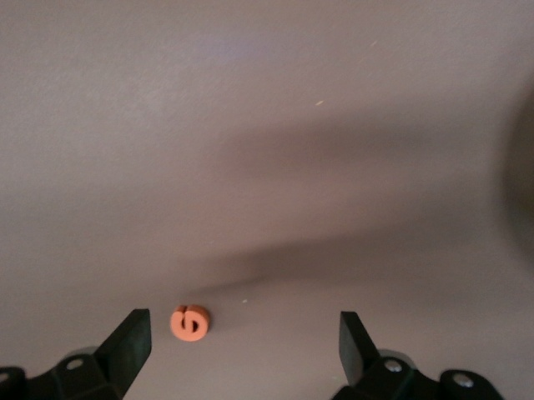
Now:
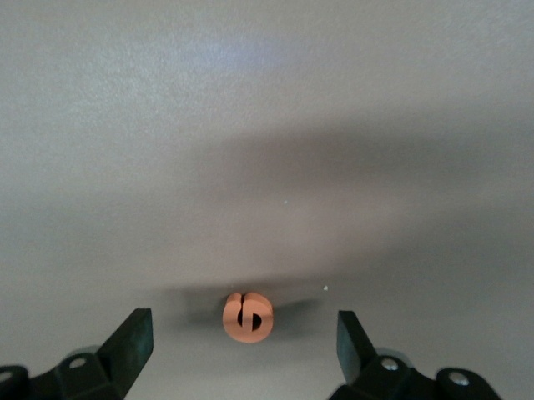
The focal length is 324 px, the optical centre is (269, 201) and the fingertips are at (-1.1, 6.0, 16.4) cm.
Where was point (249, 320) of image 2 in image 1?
[189, 325]
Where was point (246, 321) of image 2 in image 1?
[188, 326]
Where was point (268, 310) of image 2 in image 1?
[204, 318]
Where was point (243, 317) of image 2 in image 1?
[185, 323]
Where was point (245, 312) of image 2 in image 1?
[187, 320]
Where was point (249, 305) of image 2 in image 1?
[189, 315]
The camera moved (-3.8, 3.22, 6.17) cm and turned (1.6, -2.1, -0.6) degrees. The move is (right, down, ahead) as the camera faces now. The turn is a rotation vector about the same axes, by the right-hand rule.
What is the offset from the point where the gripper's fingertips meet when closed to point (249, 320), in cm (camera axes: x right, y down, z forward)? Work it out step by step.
In image 1: (189, 325)
Lens distortion: small
Without the rotation = (189, 325) rotated by (-1.6, 2.1, 0.6) degrees = (199, 334)
Shift in x = 199 − 249 = -50 px
Pixels from centre = 199 − 269 = -70 px
Depth = (focal length × move right − pixels from centre × move ahead) / shift = (324 × (-3.8) − (-70) × 6.17) / (-50) = (-1231.2 − (-431.9)) / (-50) = -799.3 / (-50) = 16.0 cm
Right of the camera = (x − centre x) × depth / focal length = (249 − 269) × 16.0 / 324 = -1.0 cm
Down from the camera = (y − centre y) × depth / focal length = (320 − 201) × 16.0 / 324 = 5.9 cm
Offset = (right, down, depth) − fingertips = (-1.0, 5.9, 16.0) − (-1.1, 6.0, 16.4) = (0.1, -0.1, -0.4) cm
Is that point where the fingertips would close? yes
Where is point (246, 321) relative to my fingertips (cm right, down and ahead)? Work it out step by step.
In image 1: (188, 326)
Lens distortion: small
Without the rotation = (188, 326) rotated by (-1.6, 2.1, 0.6) degrees = (198, 335)
Shift in x = 198 − 246 = -48 px
Pixels from centre = 198 − 269 = -71 px
Depth = (focal length × move right − pixels from centre × move ahead) / shift = (324 × (-3.8) − (-71) × 6.17) / (-48) = (-1231.2 − (-438.07)) / (-48) = -793.13 / (-48) = 16.5 cm
Right of the camera = (x − centre x) × depth / focal length = (246 − 269) × 16.5 / 324 = -1.2 cm
Down from the camera = (y − centre y) × depth / focal length = (321 − 201) × 16.5 / 324 = 6.1 cm
Offset = (right, down, depth) − fingertips = (-1.2, 6.1, 16.5) − (-1.1, 6.0, 16.4) = (-0.1, 0.1, 0.1) cm
Is that point where the fingertips would close? yes
